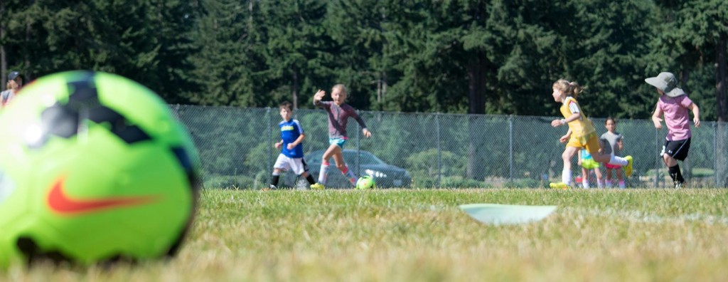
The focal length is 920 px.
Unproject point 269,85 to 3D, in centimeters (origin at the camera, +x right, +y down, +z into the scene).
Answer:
(-616, -360, 6028)

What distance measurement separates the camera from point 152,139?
366cm

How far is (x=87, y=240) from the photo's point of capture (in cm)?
346

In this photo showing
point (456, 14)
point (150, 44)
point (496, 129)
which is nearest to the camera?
point (496, 129)

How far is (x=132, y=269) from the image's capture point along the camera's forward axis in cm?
353

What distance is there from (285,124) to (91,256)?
1184 centimetres

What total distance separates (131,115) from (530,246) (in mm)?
2146

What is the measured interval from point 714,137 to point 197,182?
26227 mm

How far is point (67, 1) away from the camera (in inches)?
1544

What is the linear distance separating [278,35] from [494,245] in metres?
55.7

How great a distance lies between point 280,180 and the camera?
20.7 meters

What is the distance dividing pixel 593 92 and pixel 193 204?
46.2m

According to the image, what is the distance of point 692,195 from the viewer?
907 centimetres

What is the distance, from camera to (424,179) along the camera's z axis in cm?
2244

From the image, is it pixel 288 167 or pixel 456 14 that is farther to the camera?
pixel 456 14

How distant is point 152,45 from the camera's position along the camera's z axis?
178 feet

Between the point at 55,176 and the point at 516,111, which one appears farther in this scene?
the point at 516,111

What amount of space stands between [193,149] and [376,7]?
179ft

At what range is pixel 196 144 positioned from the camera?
19141mm

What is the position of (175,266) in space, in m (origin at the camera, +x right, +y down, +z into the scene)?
(-0.74, 0.49, 3.59)

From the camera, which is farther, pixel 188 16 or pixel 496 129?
pixel 188 16

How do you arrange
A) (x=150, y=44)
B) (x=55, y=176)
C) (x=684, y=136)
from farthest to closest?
(x=150, y=44) → (x=684, y=136) → (x=55, y=176)

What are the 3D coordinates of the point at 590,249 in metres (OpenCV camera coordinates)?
(1.12, 0.53, 4.54)
